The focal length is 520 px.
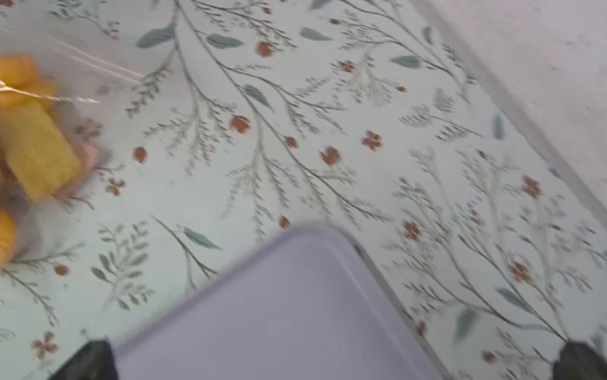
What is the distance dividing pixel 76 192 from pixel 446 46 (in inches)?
13.74

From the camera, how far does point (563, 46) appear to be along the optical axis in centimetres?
44.9

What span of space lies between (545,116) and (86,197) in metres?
0.41

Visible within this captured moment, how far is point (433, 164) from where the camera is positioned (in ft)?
1.42

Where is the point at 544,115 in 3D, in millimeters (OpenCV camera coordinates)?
(237, -69, 490)

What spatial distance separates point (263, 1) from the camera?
46.3 centimetres

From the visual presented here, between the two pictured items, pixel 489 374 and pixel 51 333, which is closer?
pixel 51 333

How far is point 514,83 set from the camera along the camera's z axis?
494mm

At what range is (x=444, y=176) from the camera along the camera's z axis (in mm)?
431

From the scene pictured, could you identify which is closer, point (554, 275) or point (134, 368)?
point (134, 368)

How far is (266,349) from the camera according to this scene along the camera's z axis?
34.6 cm

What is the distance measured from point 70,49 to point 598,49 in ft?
1.44

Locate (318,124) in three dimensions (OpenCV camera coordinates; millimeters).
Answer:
(14, -53, 423)

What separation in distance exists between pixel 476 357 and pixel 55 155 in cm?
30.6

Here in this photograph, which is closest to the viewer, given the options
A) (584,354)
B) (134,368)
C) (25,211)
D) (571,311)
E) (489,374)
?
(584,354)

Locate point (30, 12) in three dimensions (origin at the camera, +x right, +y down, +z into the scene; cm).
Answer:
(-21.3, -13.1, 40.2)

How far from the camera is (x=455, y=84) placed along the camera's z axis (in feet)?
1.56

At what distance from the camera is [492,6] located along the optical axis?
48.7 centimetres

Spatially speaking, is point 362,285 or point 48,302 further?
point 362,285

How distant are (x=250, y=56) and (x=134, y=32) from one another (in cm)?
9.5

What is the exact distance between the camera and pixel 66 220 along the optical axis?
352 millimetres

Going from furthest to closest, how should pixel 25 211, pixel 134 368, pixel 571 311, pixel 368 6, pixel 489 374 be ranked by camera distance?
pixel 368 6 → pixel 571 311 → pixel 489 374 → pixel 25 211 → pixel 134 368

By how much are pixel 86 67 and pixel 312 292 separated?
0.749 ft
